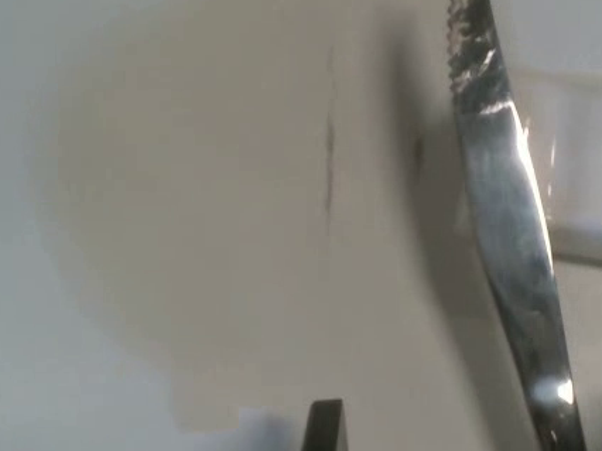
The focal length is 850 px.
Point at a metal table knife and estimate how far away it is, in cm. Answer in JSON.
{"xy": [508, 214], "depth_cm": 19.4}
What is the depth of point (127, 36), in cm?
22.0
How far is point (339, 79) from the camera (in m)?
0.22
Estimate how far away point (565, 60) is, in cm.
22.5
